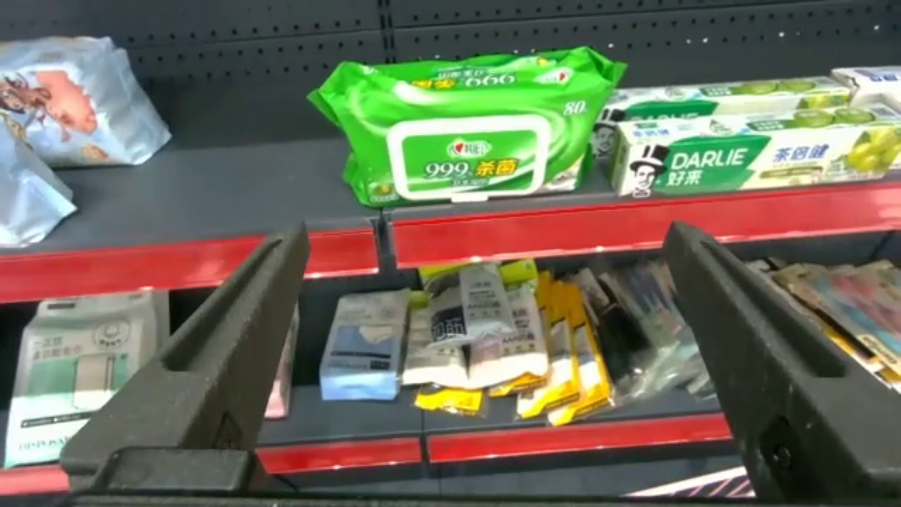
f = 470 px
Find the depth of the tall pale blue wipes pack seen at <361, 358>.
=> 28.5 in
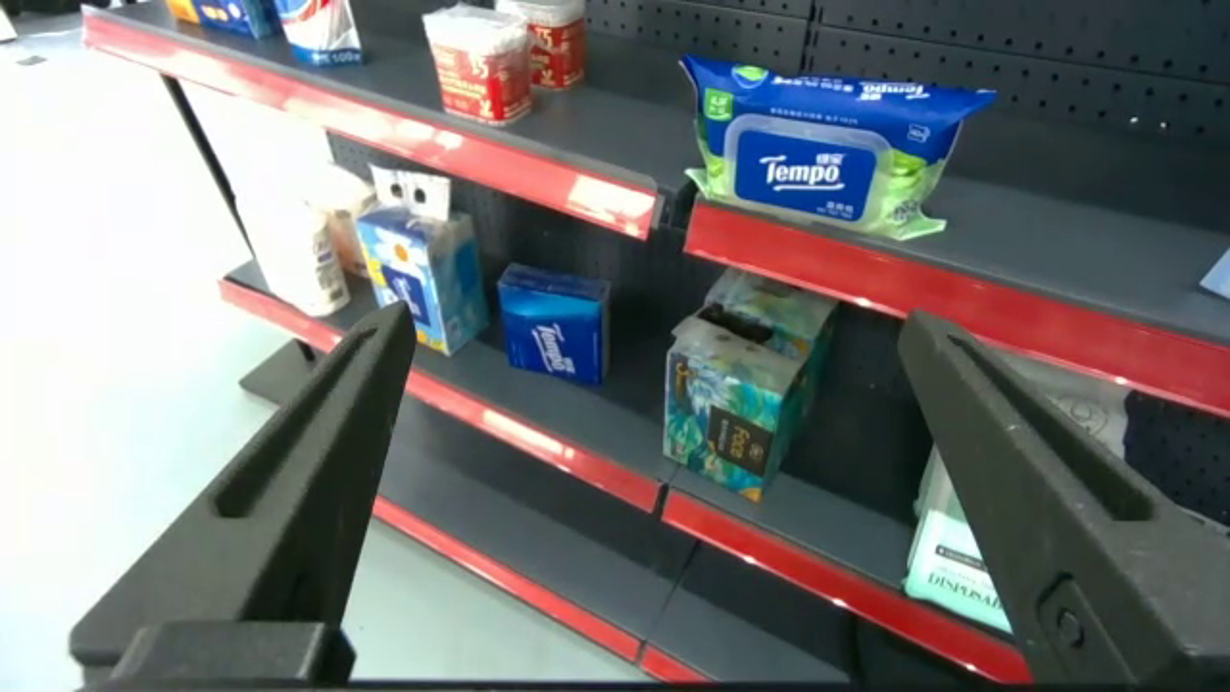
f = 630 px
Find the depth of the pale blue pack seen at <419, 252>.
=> 33.6 in
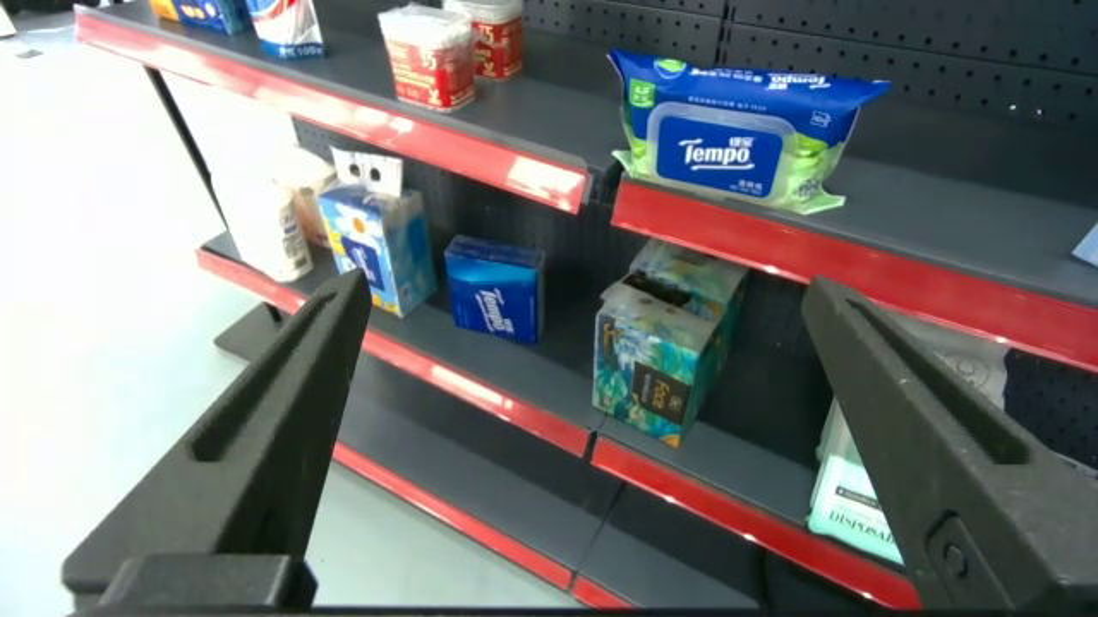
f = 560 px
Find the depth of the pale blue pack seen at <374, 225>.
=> 33.7 in
